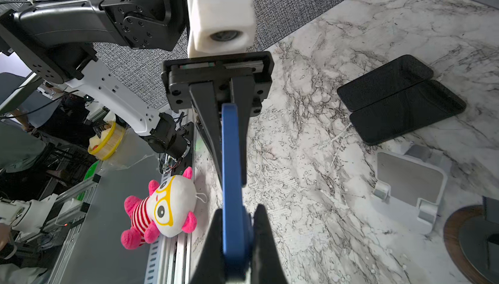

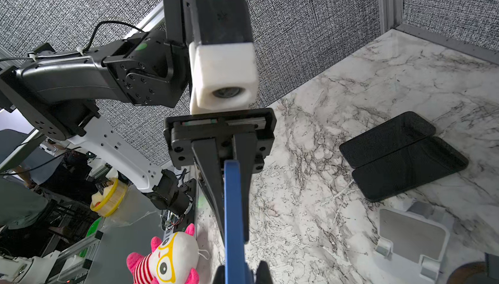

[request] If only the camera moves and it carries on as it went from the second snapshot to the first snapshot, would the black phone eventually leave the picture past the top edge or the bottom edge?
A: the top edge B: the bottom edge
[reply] A
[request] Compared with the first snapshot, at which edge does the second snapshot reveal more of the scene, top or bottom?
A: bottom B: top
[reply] B
